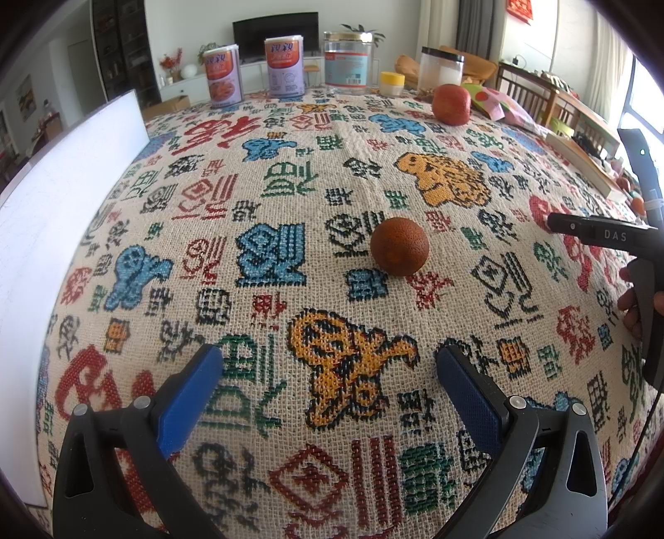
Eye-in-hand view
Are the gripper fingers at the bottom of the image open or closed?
Open.
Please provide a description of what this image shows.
A two-fingered gripper faces a table covered with a patterned woven cloth, on which rest a round brownish object, a red fruit and several containers, with a furnished room beyond.
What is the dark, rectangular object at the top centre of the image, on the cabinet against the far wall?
A television.
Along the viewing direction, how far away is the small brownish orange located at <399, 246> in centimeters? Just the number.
12.2
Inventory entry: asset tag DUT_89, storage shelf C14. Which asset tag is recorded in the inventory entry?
The recorded asset tag is DUT_89.
